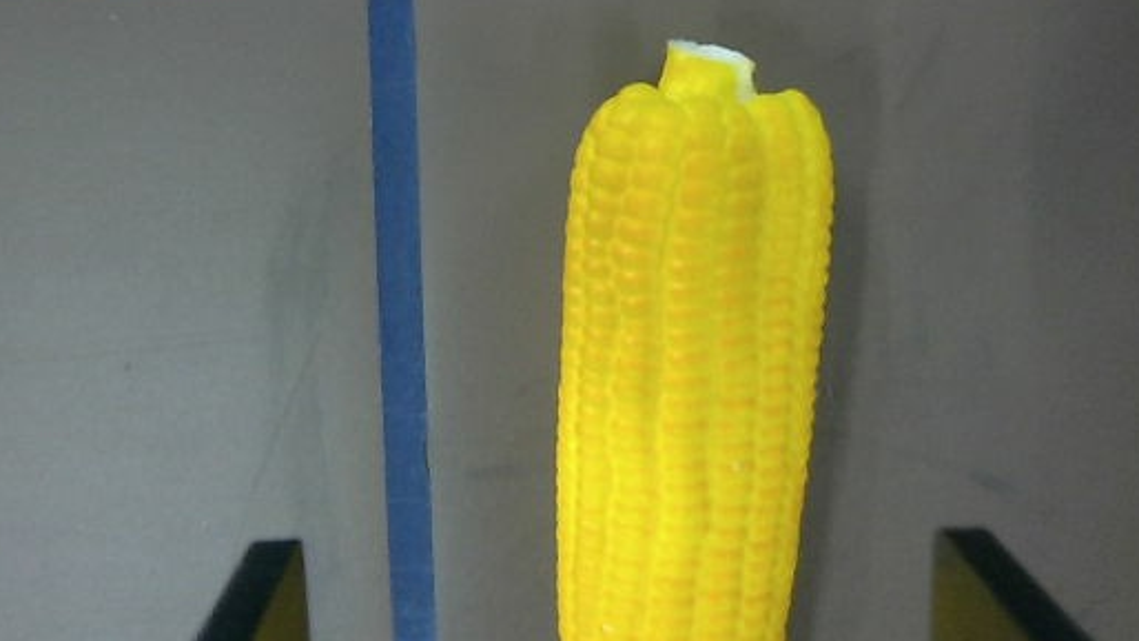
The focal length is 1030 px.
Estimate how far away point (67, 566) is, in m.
0.234
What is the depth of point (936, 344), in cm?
22.4
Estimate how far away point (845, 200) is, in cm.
22.1
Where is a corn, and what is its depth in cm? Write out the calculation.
Location: (701, 178)
Edge pixels: (560, 374), (814, 393)
Size in the image = √((814 - 560)² + (393 - 374)²) = 255 px
Physical size ≈ 4.7 cm
Depth = focal length × physical size / size in the image = 1030 × 4.7 / 255 = 19.0 cm
